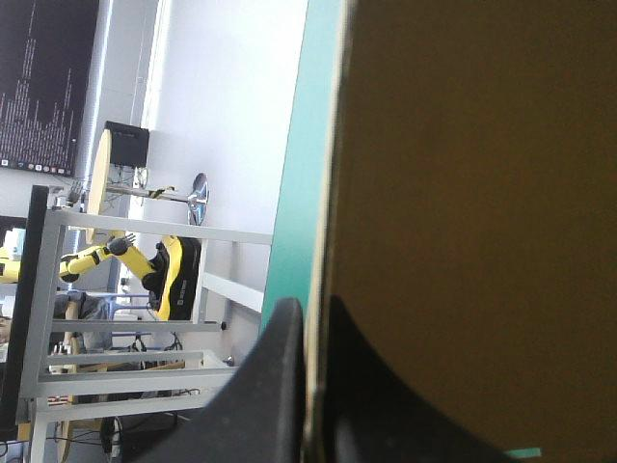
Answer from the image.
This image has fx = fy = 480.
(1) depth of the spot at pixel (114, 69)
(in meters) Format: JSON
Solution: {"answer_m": 4.98}
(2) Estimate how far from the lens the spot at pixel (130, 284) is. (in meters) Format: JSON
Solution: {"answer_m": 4.10}
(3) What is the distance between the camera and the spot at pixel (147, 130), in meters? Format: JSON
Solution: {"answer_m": 4.99}
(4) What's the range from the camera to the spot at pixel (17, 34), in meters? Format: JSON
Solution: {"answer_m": 4.61}
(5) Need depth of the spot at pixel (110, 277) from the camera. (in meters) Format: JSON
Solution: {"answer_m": 4.12}
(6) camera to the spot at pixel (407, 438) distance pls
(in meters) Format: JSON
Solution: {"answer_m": 0.06}
